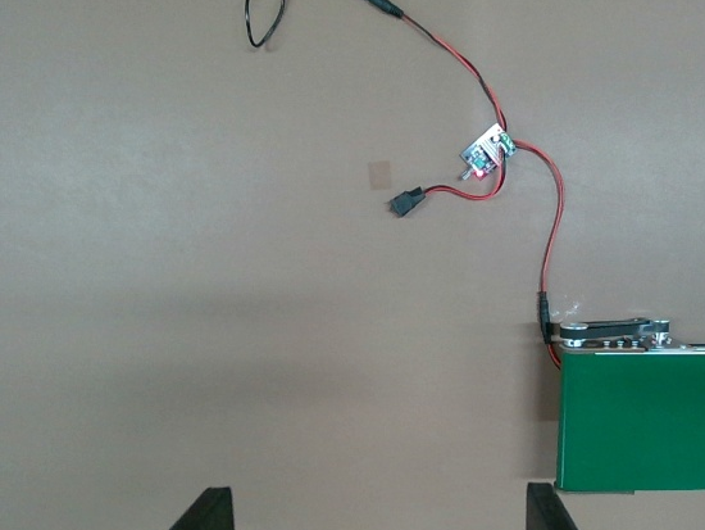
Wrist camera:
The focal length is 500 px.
1. wrist camera vertical offset from the gripper axis to the small circuit board at (x=494, y=145)
(Unit: inches)
7.9 inches up
2. Teleop check — nudging the hand 29 inches forward, would it still be short of the small circuit board at (x=494, y=145)? Answer yes or no.
no
3. Determine if the small circuit board at (x=494, y=145) is positioned left of the end effector. Answer yes or no.
no
